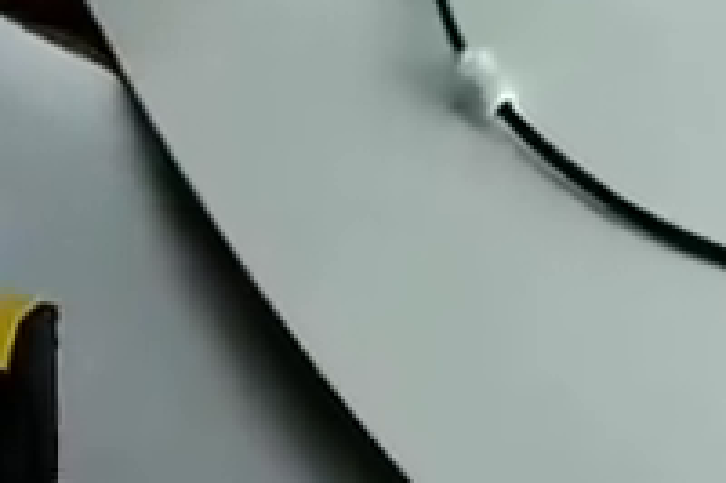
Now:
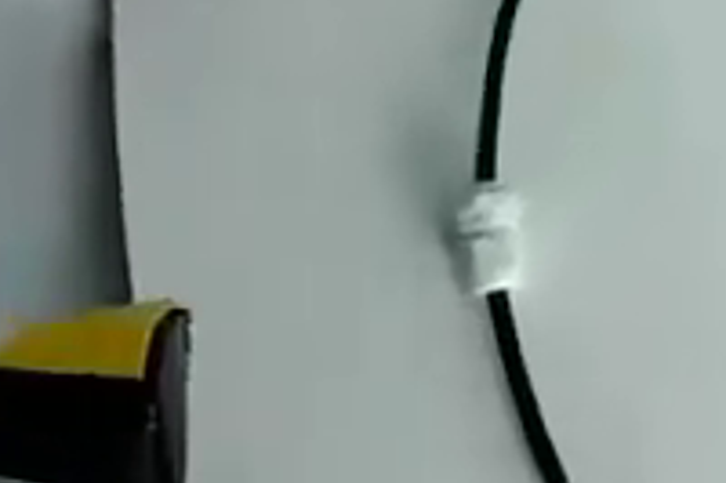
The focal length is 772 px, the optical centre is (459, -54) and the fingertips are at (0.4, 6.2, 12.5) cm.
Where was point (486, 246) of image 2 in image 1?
[480, 84]
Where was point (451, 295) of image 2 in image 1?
[469, 129]
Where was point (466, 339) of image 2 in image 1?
[493, 144]
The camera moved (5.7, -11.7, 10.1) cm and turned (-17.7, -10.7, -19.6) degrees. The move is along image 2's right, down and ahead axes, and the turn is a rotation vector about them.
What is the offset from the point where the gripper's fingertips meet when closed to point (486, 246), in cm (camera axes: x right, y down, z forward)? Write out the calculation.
Same point in image 1: (480, 84)
Lens distortion: large, but it has little effect on this depth
With the camera's turn undone = (480, 84) rotated by (17.7, 10.7, 19.6) degrees = (617, -128)
Shift in y = -128 - 246 = -374 px
Pixels from centre = -128 - (-54) = -74 px
Depth = (focal length * move down - pixels from centre * move ahead) / shift = (772 * (-11.7) - (-74) * 10.1) / (-374) = (-9032.4 - (-747.4)) / (-374) = -8285 / (-374) = 22.2 cm
Right of the camera: about 0.8 cm
Down from the camera: about 9.1 cm
Offset = (right, down, depth) - fingertips = (0.8, 9.1, 22.2) - (0.4, 6.2, 12.5) = (0.4, 2.9, 9.7) cm
Between the fingers? no
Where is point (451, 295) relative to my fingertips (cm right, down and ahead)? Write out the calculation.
Same point in image 1: (469, 129)
Lens distortion: large, but it has little effect on this depth
With the camera's turn undone = (469, 129) rotated by (17.7, 10.7, 19.6) degrees = (590, -91)
Shift in y = -91 - 295 = -386 px
Pixels from centre = -91 - (-54) = -37 px
Depth = (focal length * move down - pixels from centre * move ahead) / shift = (772 * (-11.7) - (-37) * 10.1) / (-386) = (-9032.4 - (-373.7)) / (-386) = -8658.7 / (-386) = 22.4 cm
Right of the camera: about -0.2 cm
Down from the camera: about 10.9 cm
Offset = (right, down, depth) - fingertips = (-0.2, 10.9, 22.4) - (0.4, 6.2, 12.5) = (-0.6, 4.7, 9.9) cm
Between the fingers? no
